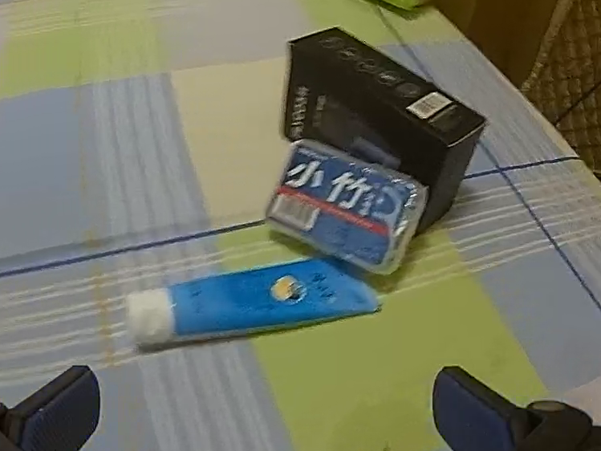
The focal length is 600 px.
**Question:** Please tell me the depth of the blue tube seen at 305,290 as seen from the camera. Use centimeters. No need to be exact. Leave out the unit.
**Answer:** 32

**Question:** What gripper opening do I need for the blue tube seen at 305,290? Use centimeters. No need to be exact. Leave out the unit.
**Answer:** 3

